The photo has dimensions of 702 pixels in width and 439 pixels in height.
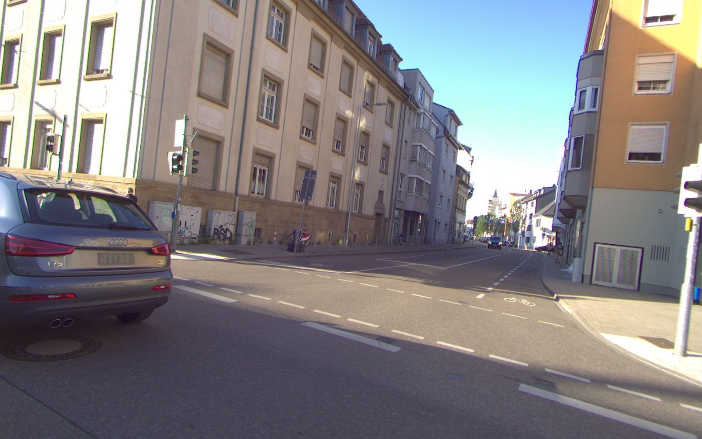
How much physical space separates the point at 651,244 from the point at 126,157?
20.3 m

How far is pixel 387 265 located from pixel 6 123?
57.8ft

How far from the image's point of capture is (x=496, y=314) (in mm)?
8851

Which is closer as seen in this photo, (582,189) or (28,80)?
(28,80)

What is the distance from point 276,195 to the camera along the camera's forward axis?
1915 cm

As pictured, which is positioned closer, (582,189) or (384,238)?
(582,189)

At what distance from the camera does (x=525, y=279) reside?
60.8 feet

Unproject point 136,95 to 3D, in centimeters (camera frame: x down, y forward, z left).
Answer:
(-392, 1299, 706)

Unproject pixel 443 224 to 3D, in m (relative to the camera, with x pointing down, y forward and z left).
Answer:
(0.56, 48.54, -11.15)

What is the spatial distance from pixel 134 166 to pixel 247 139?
5.17m

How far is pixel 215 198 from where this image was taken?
51.4 ft

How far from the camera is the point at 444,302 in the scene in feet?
30.5

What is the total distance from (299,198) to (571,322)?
14909 millimetres

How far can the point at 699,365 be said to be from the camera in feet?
21.2

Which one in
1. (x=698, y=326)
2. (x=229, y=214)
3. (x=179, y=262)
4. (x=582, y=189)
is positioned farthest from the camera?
(x=582, y=189)

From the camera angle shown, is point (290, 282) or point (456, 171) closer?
point (290, 282)

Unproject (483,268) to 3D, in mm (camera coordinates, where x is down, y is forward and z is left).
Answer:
(2553, 22023, -7179)

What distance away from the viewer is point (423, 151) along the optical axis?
35.8 meters

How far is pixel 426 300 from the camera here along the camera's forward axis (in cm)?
928

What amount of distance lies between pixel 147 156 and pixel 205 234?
11.9ft

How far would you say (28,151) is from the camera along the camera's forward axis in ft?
52.1

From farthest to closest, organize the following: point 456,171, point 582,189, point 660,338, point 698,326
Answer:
point 456,171 → point 582,189 → point 698,326 → point 660,338

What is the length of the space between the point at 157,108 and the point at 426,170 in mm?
27282
